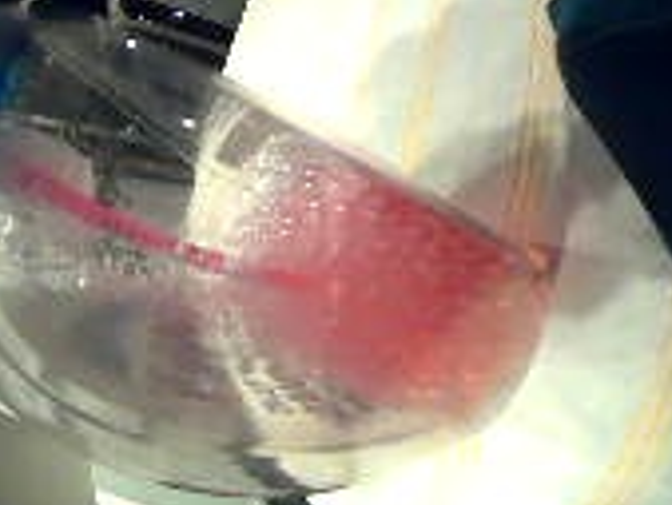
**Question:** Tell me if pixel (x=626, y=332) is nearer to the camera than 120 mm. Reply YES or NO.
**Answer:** YES

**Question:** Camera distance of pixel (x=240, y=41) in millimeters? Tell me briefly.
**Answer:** It's roughly 809 mm from the lens.

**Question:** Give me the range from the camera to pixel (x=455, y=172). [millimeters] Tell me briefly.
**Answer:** Maybe 123 mm.

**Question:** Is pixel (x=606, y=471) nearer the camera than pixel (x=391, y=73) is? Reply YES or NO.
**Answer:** YES

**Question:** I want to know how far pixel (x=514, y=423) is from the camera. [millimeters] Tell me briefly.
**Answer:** That's 91 mm.

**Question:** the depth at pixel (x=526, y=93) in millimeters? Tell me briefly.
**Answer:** Maybe 93 mm.

